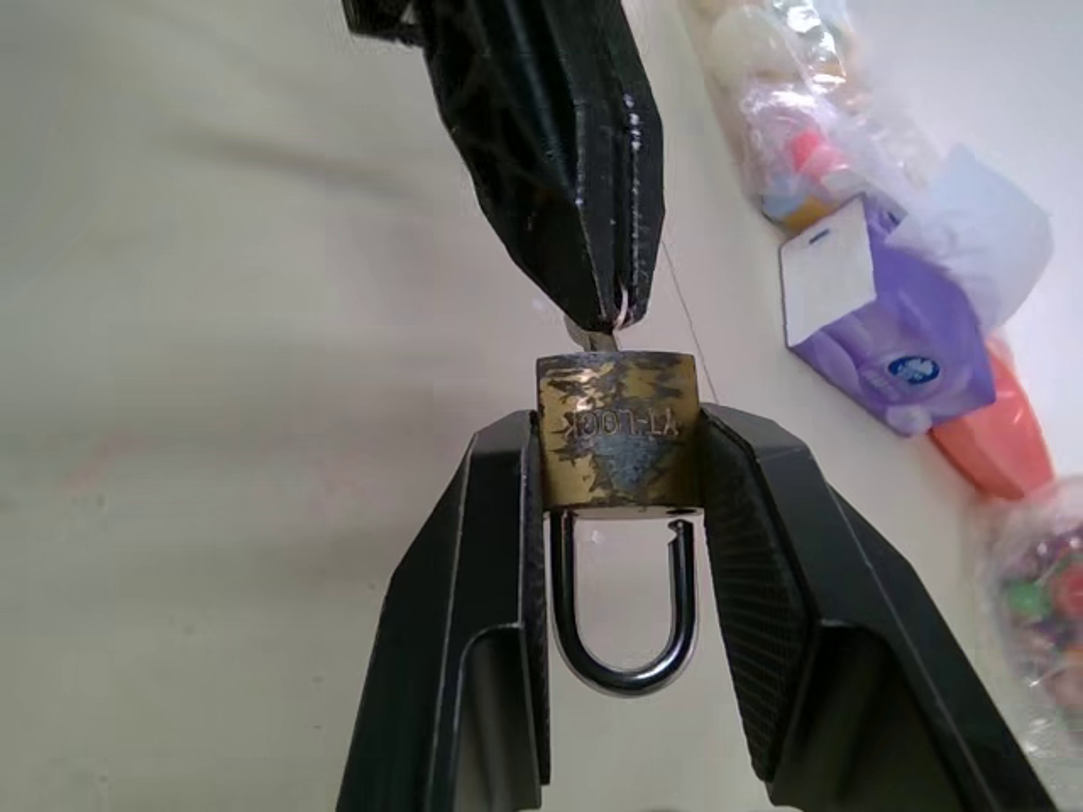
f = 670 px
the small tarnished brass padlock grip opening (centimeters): 2.2
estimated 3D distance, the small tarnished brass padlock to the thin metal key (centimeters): 1.8
